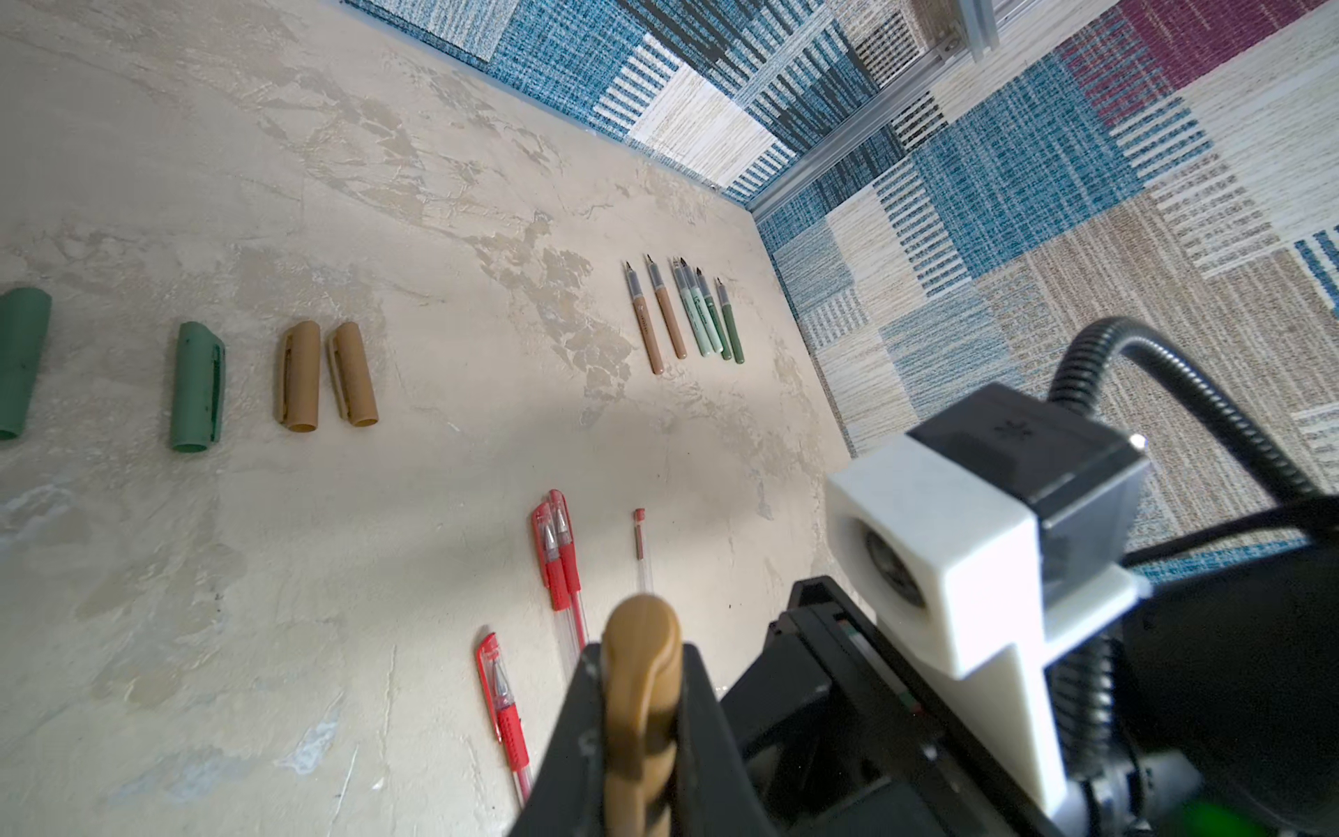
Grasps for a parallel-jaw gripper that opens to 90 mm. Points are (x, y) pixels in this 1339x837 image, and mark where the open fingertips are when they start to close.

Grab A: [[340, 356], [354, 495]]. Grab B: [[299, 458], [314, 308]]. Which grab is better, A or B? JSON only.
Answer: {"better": "B", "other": "misses"}

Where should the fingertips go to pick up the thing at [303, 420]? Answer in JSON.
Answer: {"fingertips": [[286, 315], [311, 449]]}

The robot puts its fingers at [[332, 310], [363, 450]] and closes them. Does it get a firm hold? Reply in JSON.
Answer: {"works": true}

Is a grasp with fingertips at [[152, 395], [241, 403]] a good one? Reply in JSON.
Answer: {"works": true}

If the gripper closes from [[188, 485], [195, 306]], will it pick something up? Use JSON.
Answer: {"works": true}

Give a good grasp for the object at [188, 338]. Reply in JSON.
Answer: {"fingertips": [[138, 386], [254, 395]]}

